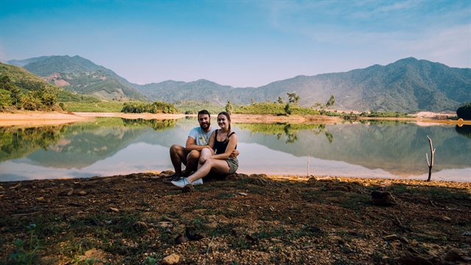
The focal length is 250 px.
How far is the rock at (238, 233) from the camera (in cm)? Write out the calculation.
Edges: (231, 232), (244, 232)
True size ≈ 15.8 cm
Size in the image = 244 - 231 = 13 px
Depth = focal length · true size / size in the image = 250 · 15.8 / 13 = 303.8 cm
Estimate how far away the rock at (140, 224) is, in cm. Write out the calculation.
Edges: (133, 224), (147, 226)
True size ≈ 16.7 cm
Size in the image = √((147 - 133)² + (226 - 224)²) = 14 px
Depth = focal length · true size / size in the image = 250 · 16.7 / 14 = 298.2 cm
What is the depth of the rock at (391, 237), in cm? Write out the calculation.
Edges: (383, 239), (398, 236)
True size ≈ 17.0 cm
Size in the image = √((398 - 383)² + (239 - 236)²) = 15 px
Depth = focal length · true size / size in the image = 250 · 17.0 / 15 = 283.3 cm
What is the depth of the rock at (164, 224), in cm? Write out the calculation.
Edges: (156, 224), (172, 224)
True size ≈ 19.2 cm
Size in the image = 172 - 156 = 16 px
Depth = focal length · true size / size in the image = 250 · 19.2 / 16 = 300.0 cm
